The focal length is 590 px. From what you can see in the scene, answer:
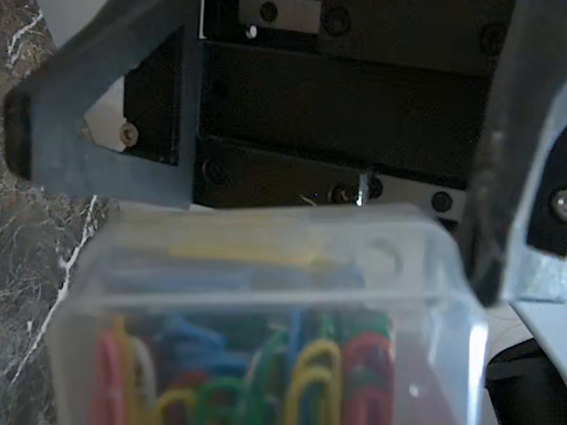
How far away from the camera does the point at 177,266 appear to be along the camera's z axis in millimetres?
71

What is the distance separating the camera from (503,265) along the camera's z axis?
0.277 ft

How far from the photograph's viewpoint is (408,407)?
0.067 meters

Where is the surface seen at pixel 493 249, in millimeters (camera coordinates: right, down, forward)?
(29, 4, 84)

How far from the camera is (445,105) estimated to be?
6.27 inches

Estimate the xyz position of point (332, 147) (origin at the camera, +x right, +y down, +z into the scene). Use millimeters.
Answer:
(14, -19, 170)

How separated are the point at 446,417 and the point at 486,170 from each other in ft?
0.121

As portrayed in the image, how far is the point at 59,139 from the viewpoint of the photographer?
110 mm

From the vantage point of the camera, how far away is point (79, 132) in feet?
0.381

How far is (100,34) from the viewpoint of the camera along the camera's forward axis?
0.391ft

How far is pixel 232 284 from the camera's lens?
6.8cm

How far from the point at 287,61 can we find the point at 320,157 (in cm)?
2.8

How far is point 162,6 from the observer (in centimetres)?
13.6

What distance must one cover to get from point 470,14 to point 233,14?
7.0 centimetres

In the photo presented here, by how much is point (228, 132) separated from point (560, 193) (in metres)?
0.092

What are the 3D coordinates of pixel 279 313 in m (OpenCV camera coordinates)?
(-0.001, 0.010, 0.066)
